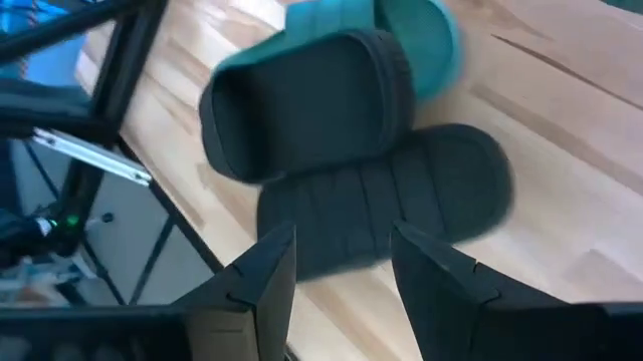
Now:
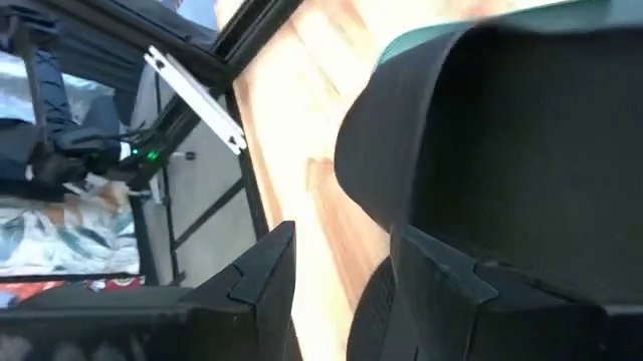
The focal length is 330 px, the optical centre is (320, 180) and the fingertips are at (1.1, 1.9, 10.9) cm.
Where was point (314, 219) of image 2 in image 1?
[219, 203]
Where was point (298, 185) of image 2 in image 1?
[199, 186]
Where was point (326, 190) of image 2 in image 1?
[215, 180]
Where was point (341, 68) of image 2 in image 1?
[192, 94]
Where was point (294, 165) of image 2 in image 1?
[189, 172]
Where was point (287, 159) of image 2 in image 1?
[182, 169]
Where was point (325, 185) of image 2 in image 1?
[212, 176]
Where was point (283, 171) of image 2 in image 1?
[186, 182]
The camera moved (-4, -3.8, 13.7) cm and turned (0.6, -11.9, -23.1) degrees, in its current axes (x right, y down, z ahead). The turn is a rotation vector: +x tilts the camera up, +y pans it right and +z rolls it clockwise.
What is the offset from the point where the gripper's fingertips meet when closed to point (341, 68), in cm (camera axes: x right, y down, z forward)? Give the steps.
Same point in image 1: (192, 94)
Lens distortion: small
Without the rotation = (192, 94) rotated by (-0.6, 11.9, 23.1) degrees = (305, 73)
Parallax in x = 305 - 341 = -36 px
Pixels from centre = 305 - 320 = -15 px
Depth = (focal length · move right - pixels from centre · move ahead) / parallax = (330 · (-4) - (-15) · 13.7) / (-36) = (-1320 - (-205.5)) / (-36) = -1114.5 / (-36) = 31.0 cm
Right of the camera = (x - centre x) · depth / focal length = (341 - 320) · 31.0 / 330 = 2.0 cm
Down from the camera = (y - centre y) · depth / focal length = (68 - 180) · 31.0 / 330 = -10.5 cm
Offset = (right, down, depth) - fingertips = (2.0, -10.5, 31.0) - (1.1, 1.9, 10.9) = (0.9, -12.4, 20.1) cm
Is that point where the fingertips would close? no
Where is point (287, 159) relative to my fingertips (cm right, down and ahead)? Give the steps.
Same point in image 1: (182, 169)
Lens distortion: small, but the shift is too small to rely on once the turn is undone
Depth ≈ 33.9 cm
Right of the camera = (x - centre x) · depth / focal length = (287 - 320) · 33.9 / 330 = -3.4 cm
Down from the camera = (y - centre y) · depth / focal length = (159 - 180) · 33.9 / 330 = -2.2 cm
Offset = (right, down, depth) - fingertips = (-3.4, -2.2, 33.9) - (1.1, 1.9, 10.9) = (-4.5, -4.1, 23.0) cm
Is that point where the fingertips would close? no
